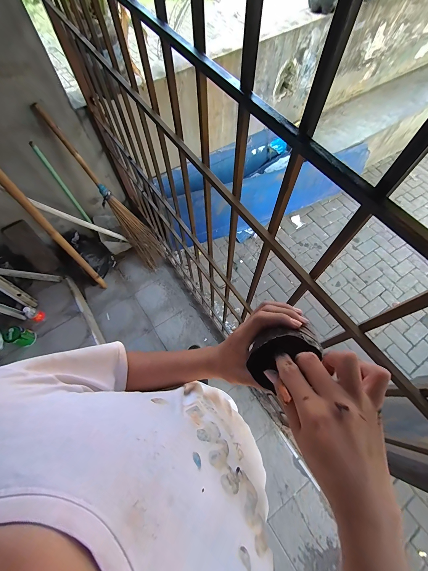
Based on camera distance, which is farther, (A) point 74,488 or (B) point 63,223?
(B) point 63,223

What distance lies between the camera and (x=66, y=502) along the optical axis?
17.8 centimetres

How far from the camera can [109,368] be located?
42.1 centimetres

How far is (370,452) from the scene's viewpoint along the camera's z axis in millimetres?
222

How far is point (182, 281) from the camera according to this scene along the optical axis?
1.727 meters

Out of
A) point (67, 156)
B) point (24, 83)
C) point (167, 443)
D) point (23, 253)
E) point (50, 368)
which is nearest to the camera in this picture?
point (167, 443)

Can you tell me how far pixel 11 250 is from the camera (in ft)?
4.484

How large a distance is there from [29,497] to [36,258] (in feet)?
5.286

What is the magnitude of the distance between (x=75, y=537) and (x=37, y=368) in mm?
178

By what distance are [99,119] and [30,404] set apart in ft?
4.554

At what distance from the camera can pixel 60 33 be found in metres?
0.936

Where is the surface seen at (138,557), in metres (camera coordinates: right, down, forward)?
(-0.054, 0.193, 0.173)

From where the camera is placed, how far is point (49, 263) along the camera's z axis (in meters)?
1.517

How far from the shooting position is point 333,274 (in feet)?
6.477

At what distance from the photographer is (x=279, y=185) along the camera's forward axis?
189.2 centimetres

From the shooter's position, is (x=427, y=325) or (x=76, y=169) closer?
(x=76, y=169)

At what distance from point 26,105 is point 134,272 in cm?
98.7

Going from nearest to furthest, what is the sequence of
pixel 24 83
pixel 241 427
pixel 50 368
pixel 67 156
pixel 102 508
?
1. pixel 102 508
2. pixel 50 368
3. pixel 241 427
4. pixel 24 83
5. pixel 67 156

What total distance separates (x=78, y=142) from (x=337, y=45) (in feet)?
4.835

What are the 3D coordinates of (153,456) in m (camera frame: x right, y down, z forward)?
(-0.058, 0.165, 0.235)

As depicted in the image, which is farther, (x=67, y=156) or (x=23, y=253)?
(x=23, y=253)

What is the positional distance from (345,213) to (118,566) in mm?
2467

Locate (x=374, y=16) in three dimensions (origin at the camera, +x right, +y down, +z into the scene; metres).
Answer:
(1.088, -1.821, 1.648)
